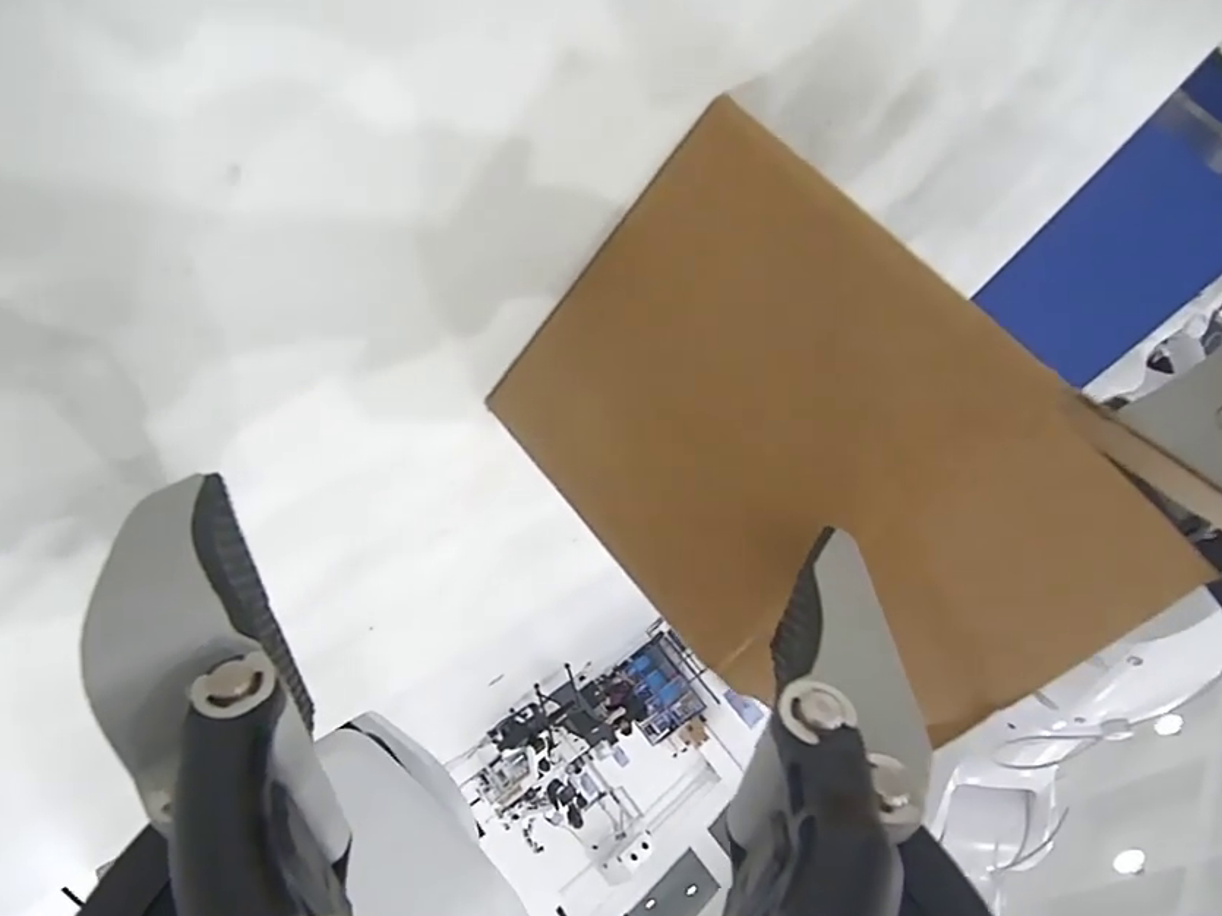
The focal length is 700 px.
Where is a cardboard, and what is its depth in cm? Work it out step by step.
Location: (752, 370)
Edge pixels: (587, 269), (1063, 672)
Apparent size = √((1063 − 587)² + (672 − 269)²) = 624 px
True size ≈ 11.9 cm
Distance = focal length × true size ÷ apparent size = 700 × 11.9 ÷ 624 = 13.3 cm
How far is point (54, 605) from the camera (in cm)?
12.6
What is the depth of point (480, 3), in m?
0.084
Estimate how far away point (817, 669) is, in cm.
9.6
